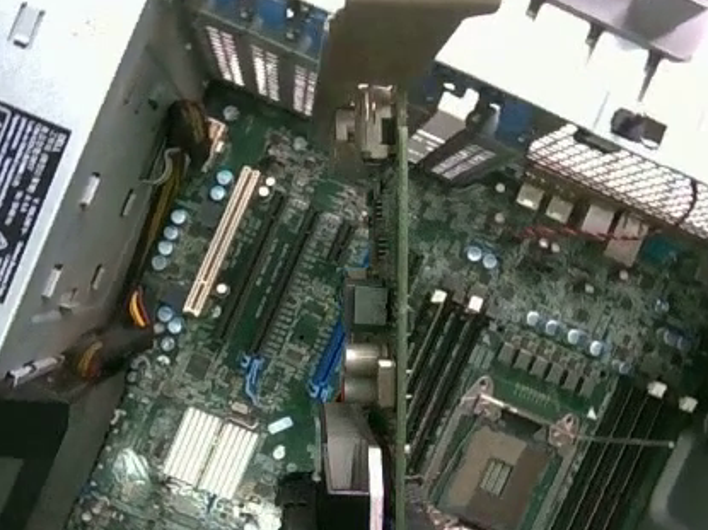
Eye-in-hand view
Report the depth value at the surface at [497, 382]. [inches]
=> Its depth is about 15.3 inches.
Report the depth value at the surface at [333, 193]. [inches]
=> Its depth is about 14.9 inches.
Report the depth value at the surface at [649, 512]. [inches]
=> Its depth is about 15.6 inches.
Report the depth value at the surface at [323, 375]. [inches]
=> Its depth is about 14.5 inches.
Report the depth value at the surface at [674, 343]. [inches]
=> Its depth is about 15.5 inches.
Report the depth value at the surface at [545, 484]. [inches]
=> Its depth is about 15.3 inches.
